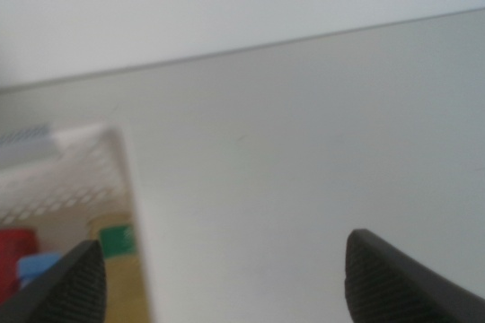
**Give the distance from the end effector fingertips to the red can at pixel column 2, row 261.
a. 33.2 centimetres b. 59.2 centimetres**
a

